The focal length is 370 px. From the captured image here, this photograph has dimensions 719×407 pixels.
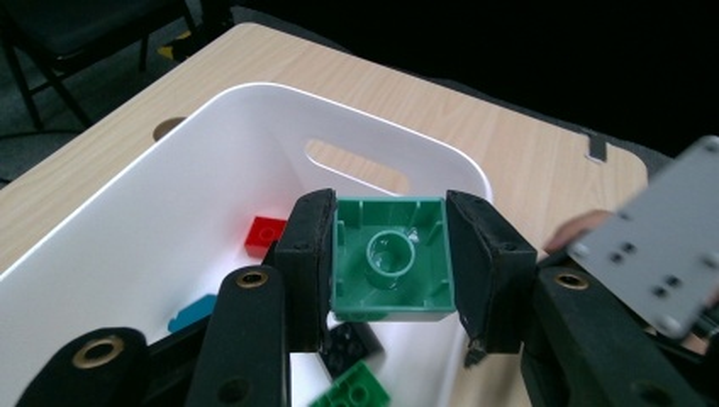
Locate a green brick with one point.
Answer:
(390,258)

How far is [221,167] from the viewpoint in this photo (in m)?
0.26

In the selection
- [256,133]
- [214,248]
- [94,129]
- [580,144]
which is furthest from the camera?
[580,144]

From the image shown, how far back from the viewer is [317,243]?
0.252 ft

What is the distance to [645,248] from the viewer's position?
0.560 feet

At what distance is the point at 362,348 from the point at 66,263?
0.18 meters

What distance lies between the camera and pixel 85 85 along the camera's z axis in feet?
4.54

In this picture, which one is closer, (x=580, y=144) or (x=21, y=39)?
(x=580, y=144)

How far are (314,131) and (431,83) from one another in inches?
12.16

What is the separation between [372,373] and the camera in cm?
25.4

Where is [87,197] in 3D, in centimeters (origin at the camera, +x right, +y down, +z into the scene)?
(-26.2, -0.6, 35.2)

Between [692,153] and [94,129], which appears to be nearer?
[692,153]

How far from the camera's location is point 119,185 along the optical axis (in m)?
0.19

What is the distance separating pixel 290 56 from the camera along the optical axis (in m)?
0.52

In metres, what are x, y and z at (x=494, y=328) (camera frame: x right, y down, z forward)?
(0.028, 0.026, 0.076)

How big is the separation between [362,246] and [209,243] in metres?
0.22

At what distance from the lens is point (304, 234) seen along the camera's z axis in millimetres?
79

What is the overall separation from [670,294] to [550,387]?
145 mm
